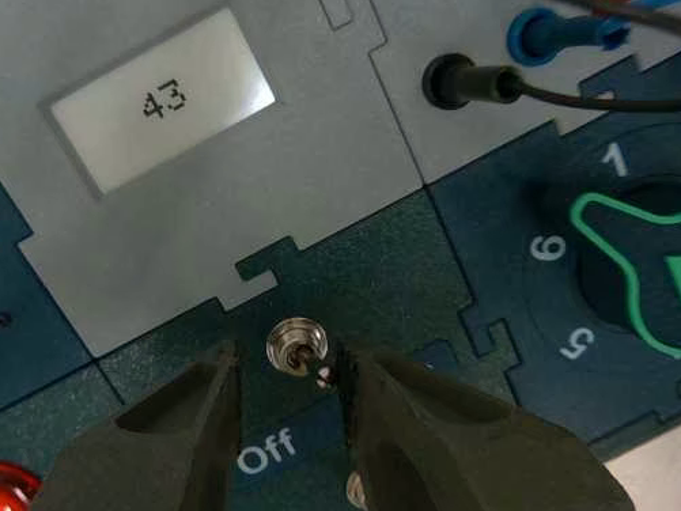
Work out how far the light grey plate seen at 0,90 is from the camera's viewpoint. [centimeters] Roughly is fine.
13 cm.
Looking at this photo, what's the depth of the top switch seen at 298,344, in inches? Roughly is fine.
6 in.
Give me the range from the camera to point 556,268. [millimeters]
175 mm.
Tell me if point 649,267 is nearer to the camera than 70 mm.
No.
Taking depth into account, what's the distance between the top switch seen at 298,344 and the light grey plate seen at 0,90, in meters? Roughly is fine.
0.10 m.
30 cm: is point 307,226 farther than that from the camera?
No.
